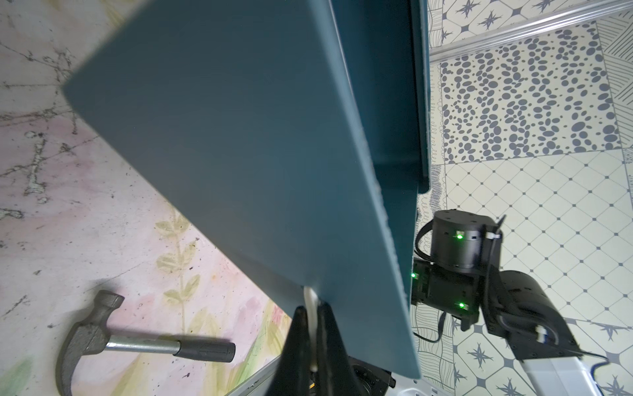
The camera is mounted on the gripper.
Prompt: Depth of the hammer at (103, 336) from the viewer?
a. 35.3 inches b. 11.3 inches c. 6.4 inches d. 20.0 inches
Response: c. 6.4 inches

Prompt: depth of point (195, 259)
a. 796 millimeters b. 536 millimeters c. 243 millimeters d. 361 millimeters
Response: c. 243 millimeters

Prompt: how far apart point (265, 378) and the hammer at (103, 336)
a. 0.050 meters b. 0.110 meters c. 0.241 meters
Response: c. 0.241 meters

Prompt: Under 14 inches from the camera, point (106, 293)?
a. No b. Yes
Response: b. Yes

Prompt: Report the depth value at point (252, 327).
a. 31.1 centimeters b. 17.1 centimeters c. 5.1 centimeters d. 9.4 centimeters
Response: a. 31.1 centimeters

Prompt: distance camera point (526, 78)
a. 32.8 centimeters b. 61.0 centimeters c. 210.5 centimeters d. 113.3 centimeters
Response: b. 61.0 centimeters

